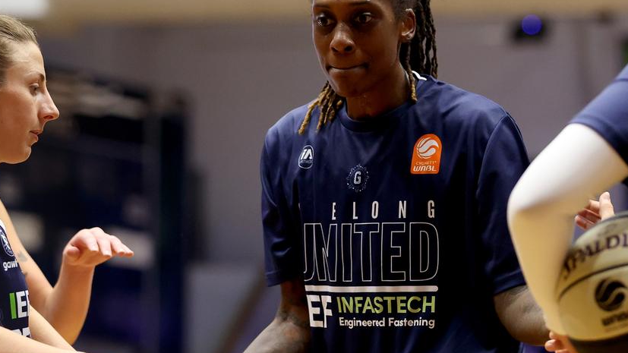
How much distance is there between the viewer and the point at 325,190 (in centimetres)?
495

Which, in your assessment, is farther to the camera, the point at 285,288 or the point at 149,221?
the point at 149,221

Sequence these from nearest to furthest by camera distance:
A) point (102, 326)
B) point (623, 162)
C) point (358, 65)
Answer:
point (623, 162) < point (358, 65) < point (102, 326)

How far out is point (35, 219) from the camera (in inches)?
638

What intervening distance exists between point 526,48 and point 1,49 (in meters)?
17.6

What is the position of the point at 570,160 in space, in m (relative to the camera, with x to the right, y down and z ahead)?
(0.39, -0.02, 3.18)

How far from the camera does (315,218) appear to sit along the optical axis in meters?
4.97

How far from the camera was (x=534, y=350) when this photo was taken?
1754 centimetres

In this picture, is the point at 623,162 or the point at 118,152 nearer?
the point at 623,162

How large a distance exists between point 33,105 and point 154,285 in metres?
13.1

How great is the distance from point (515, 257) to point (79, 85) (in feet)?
40.1

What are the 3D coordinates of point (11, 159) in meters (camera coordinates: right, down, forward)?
(-0.69, -0.04, 4.87)

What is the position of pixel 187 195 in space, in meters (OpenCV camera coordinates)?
(-1.31, 0.20, 21.85)

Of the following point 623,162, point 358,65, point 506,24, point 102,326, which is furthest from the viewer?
point 506,24

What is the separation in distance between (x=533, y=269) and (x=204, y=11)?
9519 millimetres

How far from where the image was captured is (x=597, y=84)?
21455 millimetres

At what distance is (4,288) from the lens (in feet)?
14.8

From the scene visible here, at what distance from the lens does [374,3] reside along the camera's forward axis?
4771 millimetres

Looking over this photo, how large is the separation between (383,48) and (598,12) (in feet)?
27.7

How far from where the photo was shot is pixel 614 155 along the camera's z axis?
3.20m

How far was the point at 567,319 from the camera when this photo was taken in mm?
3508

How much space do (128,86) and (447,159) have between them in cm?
1311
